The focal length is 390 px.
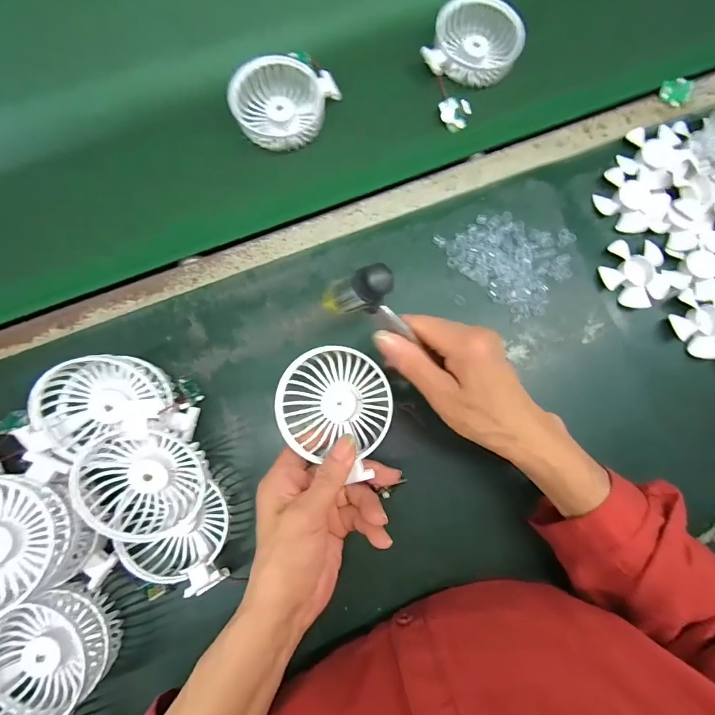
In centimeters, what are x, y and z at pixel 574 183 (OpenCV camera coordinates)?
(23.2, -18.5, 40.9)

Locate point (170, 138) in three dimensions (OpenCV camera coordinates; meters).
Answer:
(-0.222, -0.262, 0.487)

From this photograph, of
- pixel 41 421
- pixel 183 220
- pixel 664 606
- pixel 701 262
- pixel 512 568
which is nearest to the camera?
pixel 664 606

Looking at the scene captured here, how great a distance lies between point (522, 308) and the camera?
1.251 feet

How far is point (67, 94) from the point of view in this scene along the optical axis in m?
0.428

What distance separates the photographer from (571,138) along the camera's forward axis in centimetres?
42.3

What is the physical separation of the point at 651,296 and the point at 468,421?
27.8 centimetres

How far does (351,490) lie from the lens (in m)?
0.299

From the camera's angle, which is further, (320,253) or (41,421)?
(320,253)

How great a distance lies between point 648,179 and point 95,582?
63.6cm

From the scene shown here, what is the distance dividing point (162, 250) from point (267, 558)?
40.7 cm

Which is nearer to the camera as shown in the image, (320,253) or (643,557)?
(643,557)

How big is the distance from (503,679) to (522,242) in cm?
36.2

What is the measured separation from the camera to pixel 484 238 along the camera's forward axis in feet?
1.291

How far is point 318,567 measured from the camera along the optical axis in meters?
0.256

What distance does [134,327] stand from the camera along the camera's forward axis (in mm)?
380

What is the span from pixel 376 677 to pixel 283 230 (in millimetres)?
383

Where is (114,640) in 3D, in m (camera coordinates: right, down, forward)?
(-0.197, 0.231, 0.322)

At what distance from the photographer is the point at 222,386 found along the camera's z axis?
37.3cm

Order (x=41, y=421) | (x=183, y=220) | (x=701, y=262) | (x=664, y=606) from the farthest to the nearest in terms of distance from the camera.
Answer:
(x=183, y=220) → (x=701, y=262) → (x=41, y=421) → (x=664, y=606)

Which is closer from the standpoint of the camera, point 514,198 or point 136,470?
point 136,470

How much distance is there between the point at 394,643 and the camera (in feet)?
0.915

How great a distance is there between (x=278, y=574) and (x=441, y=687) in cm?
12.2
